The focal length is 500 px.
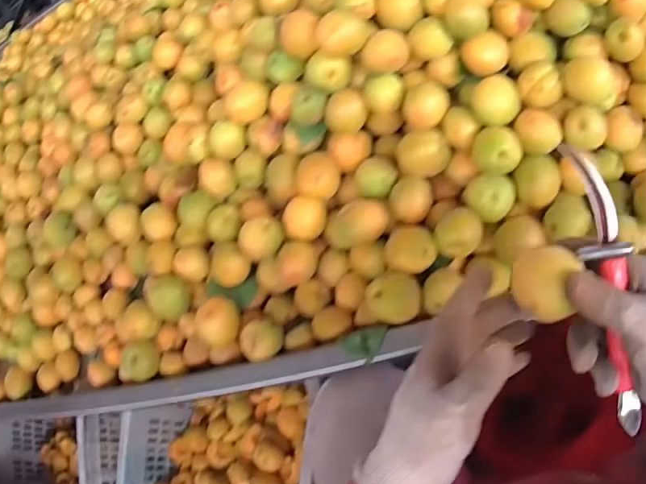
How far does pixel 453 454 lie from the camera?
269mm

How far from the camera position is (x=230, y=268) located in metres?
0.530

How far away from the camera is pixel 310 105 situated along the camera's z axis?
0.521 metres

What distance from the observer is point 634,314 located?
23.5 cm

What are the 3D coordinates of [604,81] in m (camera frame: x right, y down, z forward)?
(0.260, -0.154, 0.396)

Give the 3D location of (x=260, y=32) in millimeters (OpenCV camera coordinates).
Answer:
(-79, -231, 521)

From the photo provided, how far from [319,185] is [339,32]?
161 mm

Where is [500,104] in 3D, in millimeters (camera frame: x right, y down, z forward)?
(167, -133, 441)

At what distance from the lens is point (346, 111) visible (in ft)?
1.675

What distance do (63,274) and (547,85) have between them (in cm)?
67.2

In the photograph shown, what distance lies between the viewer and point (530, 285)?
27.2cm

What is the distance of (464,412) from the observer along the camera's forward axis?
267mm

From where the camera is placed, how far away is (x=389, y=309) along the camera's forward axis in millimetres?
450

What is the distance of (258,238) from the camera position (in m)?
0.526
